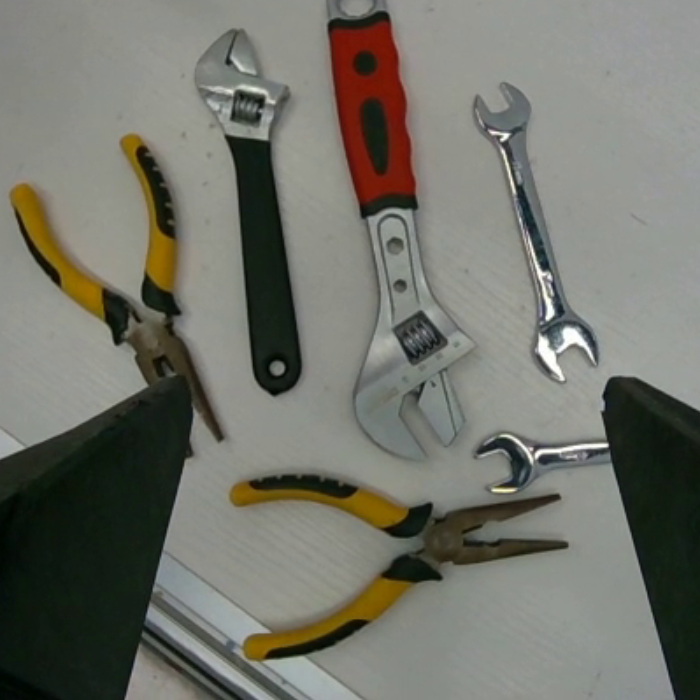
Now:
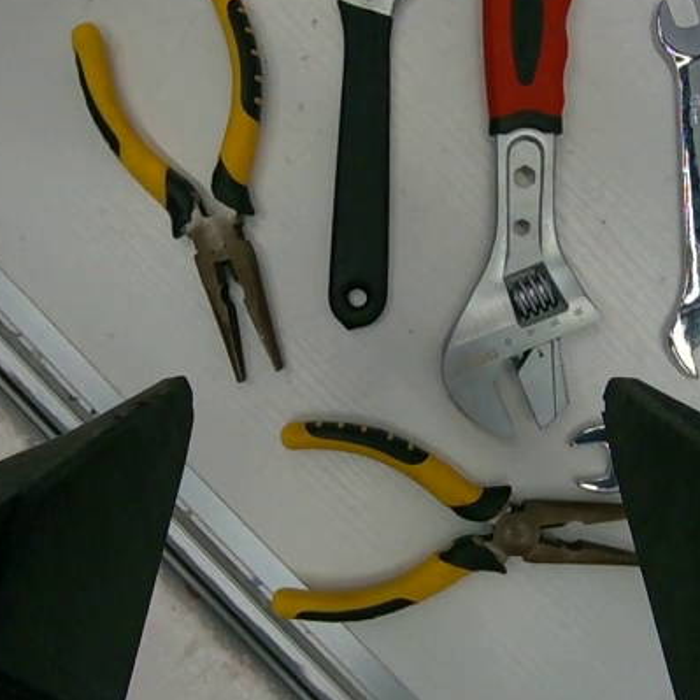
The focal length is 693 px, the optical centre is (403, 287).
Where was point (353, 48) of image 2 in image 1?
[242, 169]
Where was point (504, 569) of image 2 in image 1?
[440, 576]
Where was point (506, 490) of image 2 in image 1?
[428, 506]
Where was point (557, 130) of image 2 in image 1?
[414, 206]
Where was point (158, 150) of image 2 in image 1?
[93, 275]
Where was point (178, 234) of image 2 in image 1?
[118, 341]
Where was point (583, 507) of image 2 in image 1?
[495, 508]
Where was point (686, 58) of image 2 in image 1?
[505, 135]
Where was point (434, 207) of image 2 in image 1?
[328, 283]
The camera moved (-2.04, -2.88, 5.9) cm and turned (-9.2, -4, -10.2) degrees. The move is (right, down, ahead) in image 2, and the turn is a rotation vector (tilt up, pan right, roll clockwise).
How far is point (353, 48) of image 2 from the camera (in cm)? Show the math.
Same point in image 1: (242, 169)
Lens distortion: small
With the camera's turn undone = (242, 169) rotated by (9.2, 4, 10.2) degrees = (320, 29)
Shift in x = 320 - 353 = -33 px
Pixels from centre = 320 - 403 = -83 px
Depth = (focal length * move right - pixels from centre * move ahead) / shift = (693 * (-2.04) - (-83) * 5.9) / (-33) = (-1413.72 - (-489.7)) / (-33) = -924.02 / (-33) = 28.0 cm
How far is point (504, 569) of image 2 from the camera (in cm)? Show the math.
Same point in image 1: (440, 576)
Lens distortion: small
With the camera's turn undone = (440, 576) rotated by (9.2, 4, 10.2) degrees = (446, 460)
Shift in y = 460 - 569 = -109 px
Pixels from centre = 460 - 287 = 173 px
Depth = (focal length * move down - pixels from centre * move ahead) / shift = (693 * (-2.88) - 173 * 5.9) / (-109) = (-1995.84 - 1020.7) / (-109) = -3016.54 / (-109) = 27.7 cm
